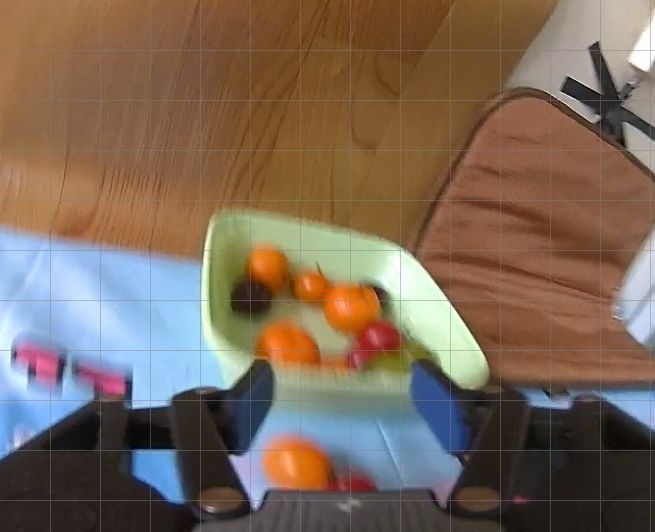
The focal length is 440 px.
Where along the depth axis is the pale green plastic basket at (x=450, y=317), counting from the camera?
The camera is 29.5 centimetres from the pale green plastic basket at (x=450, y=317).
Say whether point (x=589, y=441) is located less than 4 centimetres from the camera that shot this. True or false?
false
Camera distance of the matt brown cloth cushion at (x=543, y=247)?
44.8 centimetres.
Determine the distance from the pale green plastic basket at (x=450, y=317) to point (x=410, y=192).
Estimated: 14.9 centimetres.
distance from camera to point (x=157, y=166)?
Roughly 33.4 centimetres.
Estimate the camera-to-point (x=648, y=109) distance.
38.9 centimetres or so.
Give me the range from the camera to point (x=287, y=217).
It's about 38.9 centimetres away.
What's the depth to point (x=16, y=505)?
Approximately 4.6 centimetres.
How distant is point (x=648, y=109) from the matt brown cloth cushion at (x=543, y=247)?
About 22.3 centimetres, straight-line.
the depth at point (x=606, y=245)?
Maybe 47.5 centimetres.
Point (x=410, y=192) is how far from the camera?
Roughly 40.1 centimetres.
